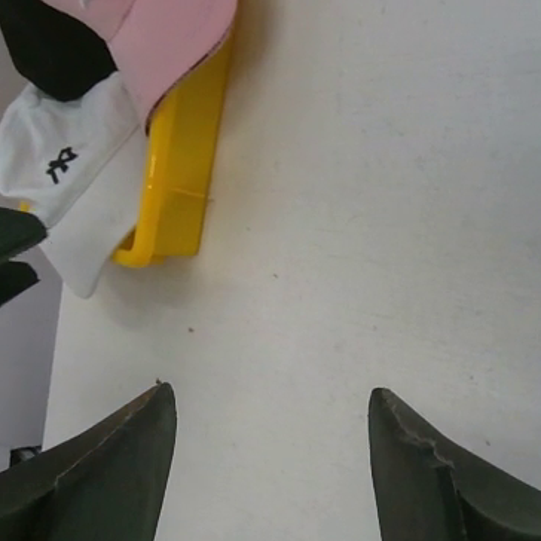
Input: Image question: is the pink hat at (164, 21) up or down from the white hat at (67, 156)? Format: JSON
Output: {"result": "up"}
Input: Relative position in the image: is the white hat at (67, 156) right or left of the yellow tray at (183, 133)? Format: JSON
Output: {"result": "left"}
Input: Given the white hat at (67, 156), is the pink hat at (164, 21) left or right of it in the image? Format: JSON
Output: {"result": "right"}
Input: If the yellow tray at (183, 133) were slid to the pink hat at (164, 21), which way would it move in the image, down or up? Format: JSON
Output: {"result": "up"}
